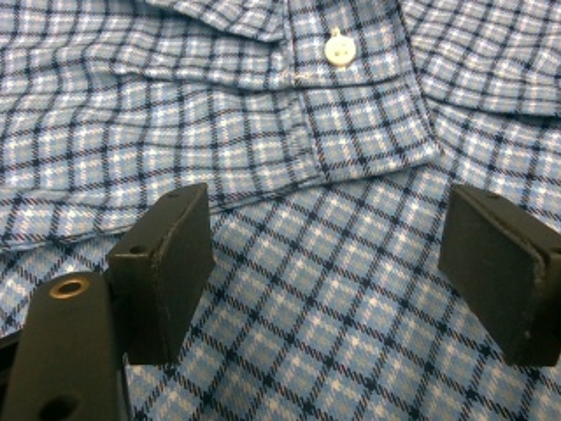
What's the depth of the spot at pixel (526, 372) in this frame (millimeters)?
Answer: 88 millimetres
Hey, which is nearer the camera, the spot at pixel (472, 113) or the spot at pixel (500, 232)?
Answer: The spot at pixel (500, 232)
Which would the camera see as farther away: the spot at pixel (95, 46) or the spot at pixel (525, 158)?
Answer: The spot at pixel (95, 46)
Is the spot at pixel (274, 149) in excess of 53 millimetres from the lens? Return a boolean.
Answer: True
What depth would a depth sensor at the camera report for the spot at pixel (425, 107) (millimeters)?
Answer: 118 millimetres
How distant is the spot at pixel (526, 372) from the spot at pixel (472, 113) (millimeters)?
Answer: 80 millimetres
